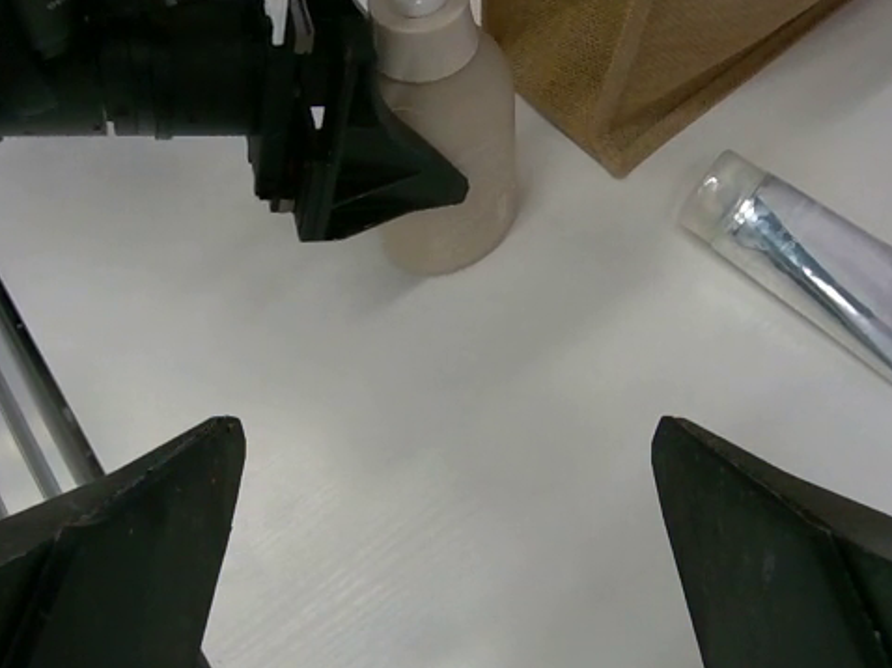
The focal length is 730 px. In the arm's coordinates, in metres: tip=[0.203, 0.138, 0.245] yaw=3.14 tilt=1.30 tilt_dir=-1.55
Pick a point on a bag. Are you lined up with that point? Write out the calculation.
Bag: at (639, 0)
Spot straight below the gripper: (487, 577)
Gap right in the picture: about 0.082 m
Gap up in the picture: about 0.241 m
Picture right, in the arm's axes = (cos(yaw), sin(yaw)) = (cos(3.14), sin(3.14)) = (-1.000, 0.002)
Picture up, in the arm's axes = (-sin(yaw), cos(yaw)) = (-0.002, -1.000)
Move = gap right * picture right + gap up * picture up = 0.082 * (-1.000, 0.002) + 0.241 * (-0.002, -1.000) = (-0.082, -0.241) m
Target = tip + move = (0.203, 0.138) + (-0.082, -0.241) = (0.121, -0.103) m
Distance to move = sqrt((-0.082)^2 + (-0.241)^2) = 0.255 m
Lined up (within 0.02 m)? 0.255 >= 0.02, so no
